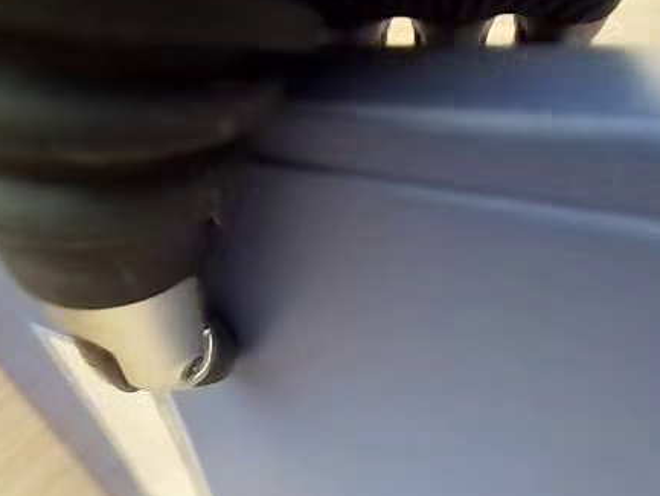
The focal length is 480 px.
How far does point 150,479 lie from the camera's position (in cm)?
24.3

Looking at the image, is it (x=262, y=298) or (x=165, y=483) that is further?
(x=165, y=483)

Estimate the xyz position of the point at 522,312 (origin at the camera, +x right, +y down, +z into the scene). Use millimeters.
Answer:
(28, 9, 71)

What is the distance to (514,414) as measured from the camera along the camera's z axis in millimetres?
81

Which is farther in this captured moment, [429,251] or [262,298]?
[262,298]

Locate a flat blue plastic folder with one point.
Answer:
[509,373]

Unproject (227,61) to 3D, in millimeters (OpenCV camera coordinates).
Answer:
(-13, -23, 61)

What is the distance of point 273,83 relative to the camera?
0.221 feet

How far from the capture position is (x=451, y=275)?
0.07m

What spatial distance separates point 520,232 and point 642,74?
0.080ft

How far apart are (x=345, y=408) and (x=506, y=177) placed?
6.8cm

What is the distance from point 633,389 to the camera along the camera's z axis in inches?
2.74

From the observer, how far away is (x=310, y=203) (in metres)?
0.08

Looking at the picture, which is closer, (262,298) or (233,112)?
(233,112)

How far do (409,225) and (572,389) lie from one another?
0.04 meters

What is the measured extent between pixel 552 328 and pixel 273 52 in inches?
2.17

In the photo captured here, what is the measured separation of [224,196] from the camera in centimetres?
8.0

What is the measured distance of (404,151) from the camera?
6.8 cm
